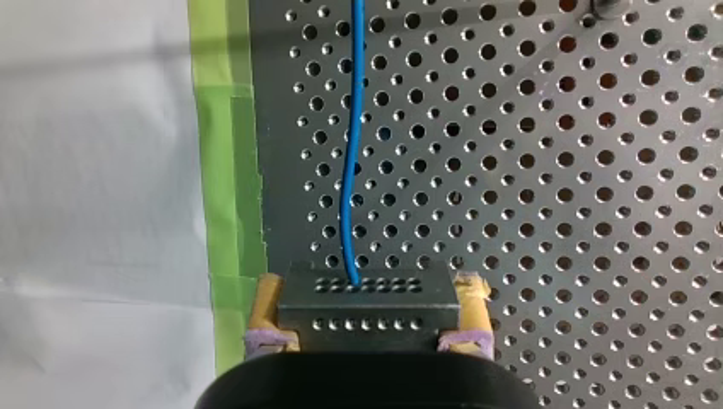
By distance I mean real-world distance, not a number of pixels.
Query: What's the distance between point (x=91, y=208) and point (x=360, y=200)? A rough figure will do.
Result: That's roughly 207 millimetres.
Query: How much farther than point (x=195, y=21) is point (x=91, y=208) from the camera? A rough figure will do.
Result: Roughly 65 millimetres farther from the camera.
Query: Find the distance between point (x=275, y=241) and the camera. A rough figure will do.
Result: 338 millimetres or so.
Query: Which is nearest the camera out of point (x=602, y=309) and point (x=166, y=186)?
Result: Looks like point (x=602, y=309).
